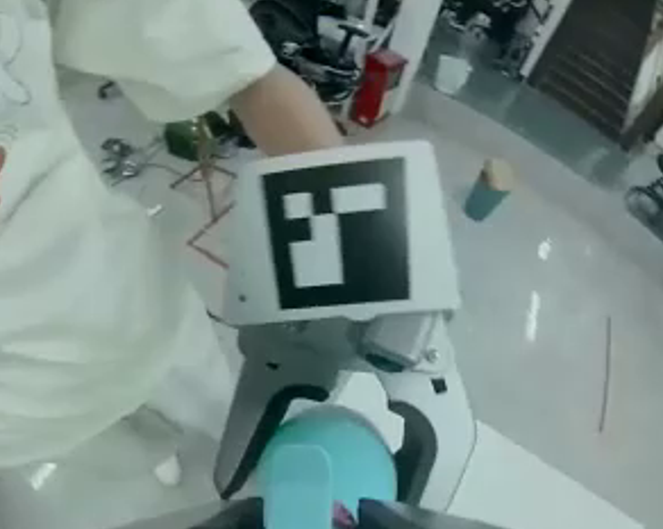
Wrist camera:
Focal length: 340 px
Judge whether the surface at (480, 107) lies more than 2 metres away from the camera. Write 1 for yes and 0 for no.
1

Which has the larger depth value, the surface at (266, 416) or the surface at (573, 275)? Use a full sentence.
Given the surface at (266, 416) and the surface at (573, 275), the farther one from the lens is the surface at (573, 275).

Can you tell how far the surface at (189, 194) is from the camera (m)? A rough figure will do. Use a full sentence.
The surface at (189, 194) appears at a camera distance of 2.0 metres.

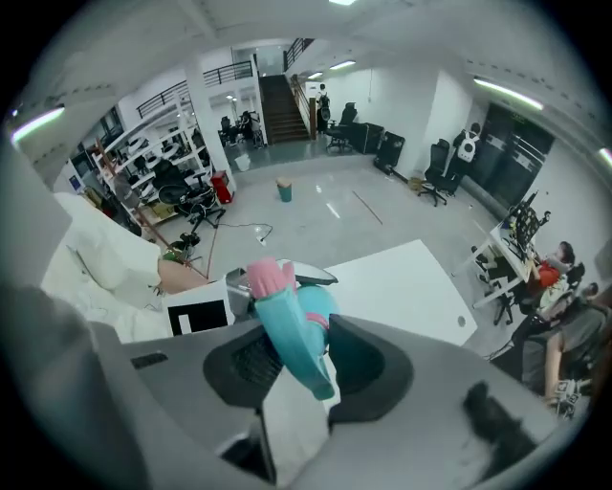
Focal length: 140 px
Judge whether the surface at (394, 280) lies more than 0.9 metres away from the camera. Write 1 for yes and 0 for no.
0

Which has the larger depth value, the surface at (264, 214) or the surface at (228, 246)? Use a full sentence.
Given the surface at (264, 214) and the surface at (228, 246), the farther one from the lens is the surface at (264, 214).

Can you tell how far the surface at (197, 191) is from the camera (m)? A rough figure will do. Use a full sentence.
The surface at (197, 191) appears at a camera distance of 1.8 metres.

